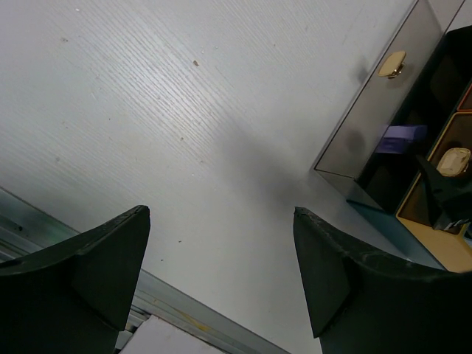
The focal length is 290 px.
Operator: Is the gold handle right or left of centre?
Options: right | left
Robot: right
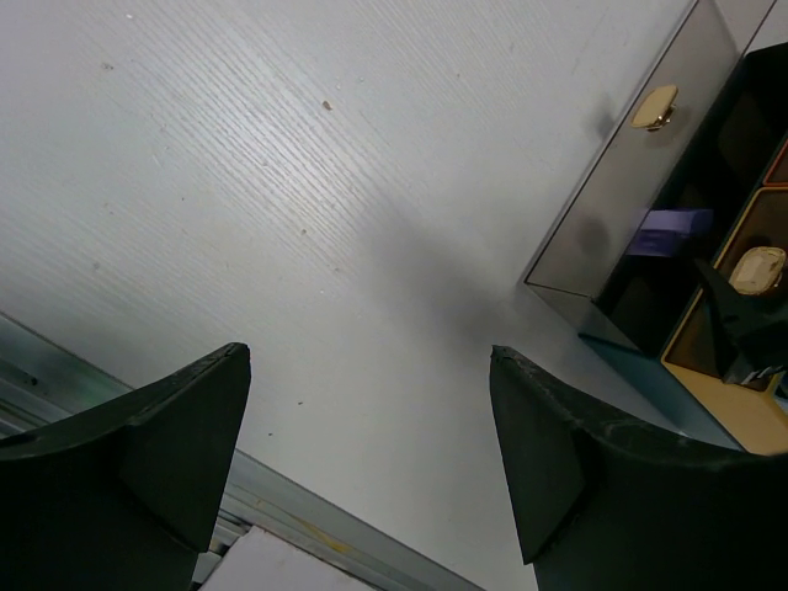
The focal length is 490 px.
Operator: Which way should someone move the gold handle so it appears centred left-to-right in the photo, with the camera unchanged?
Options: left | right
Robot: left
